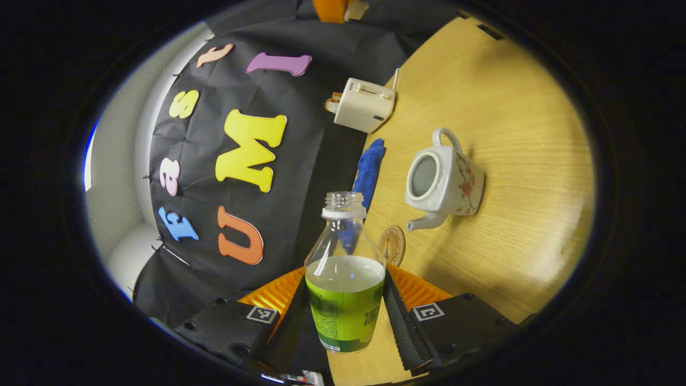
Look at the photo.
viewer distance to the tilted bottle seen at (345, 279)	0.088 m
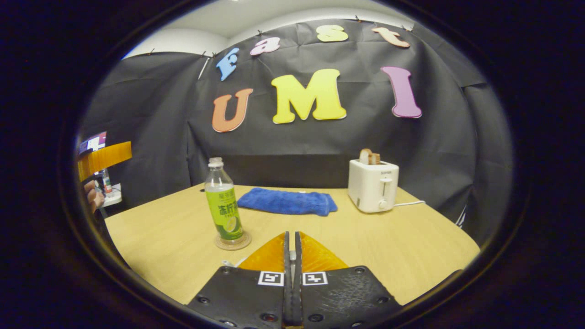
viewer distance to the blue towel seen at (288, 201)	0.540 m
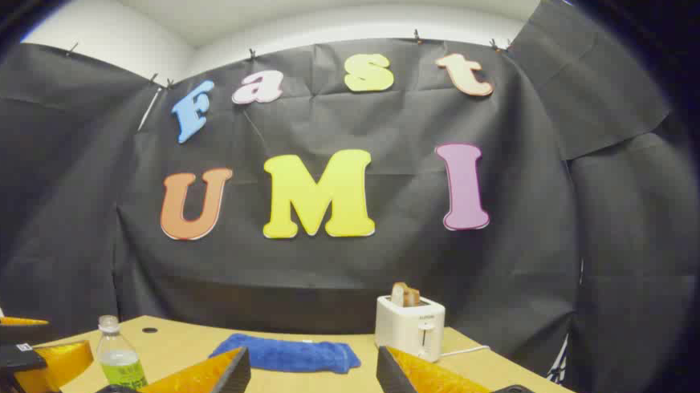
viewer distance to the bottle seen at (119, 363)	0.133 m
